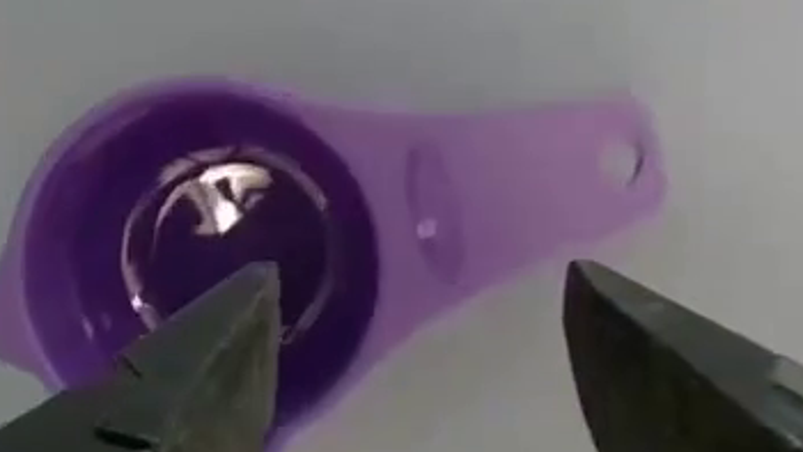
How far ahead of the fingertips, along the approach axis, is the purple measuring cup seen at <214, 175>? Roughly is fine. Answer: About 0.07 meters.
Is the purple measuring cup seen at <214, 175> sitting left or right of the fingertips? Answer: Left.
